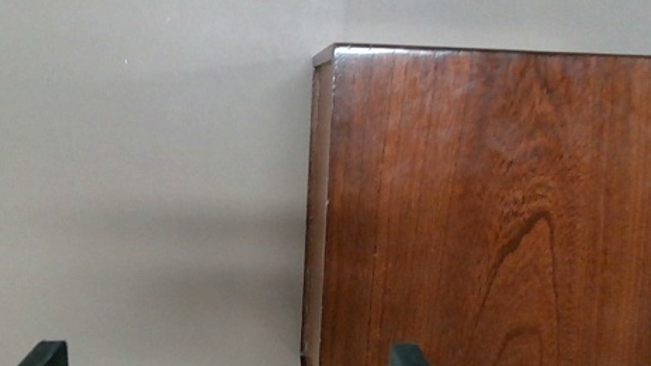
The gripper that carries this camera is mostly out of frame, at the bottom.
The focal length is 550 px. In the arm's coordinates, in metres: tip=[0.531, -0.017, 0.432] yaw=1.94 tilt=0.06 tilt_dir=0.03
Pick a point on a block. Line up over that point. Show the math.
Block: at (492, 192)
Going straight down, the gripper lands at: (262, 151)
Error right in the picture ≈ 0.170 m
Error up in the picture ≈ -0.002 m
Picture right, in the arm's axes = (cos(yaw), sin(yaw)) = (cos(1.94), sin(1.94)) = (-0.361, 0.933)
Picture up, in the arm's axes = (-sin(yaw), cos(yaw)) = (-0.933, -0.361)
Move = error right · picture right + error up · picture up = 0.170 · (-0.361, 0.933) + (-0.002) · (-0.933, -0.361) = (-0.060, 0.159) m
New position = tip + move = (0.531, -0.017) + (-0.060, 0.159) = (0.471, 0.142) m
Length of the move = √((-0.060)² + 0.159²) = 0.170 m
Already lined up (within 0.02 m)? 0.170 ≥ 0.02, so no
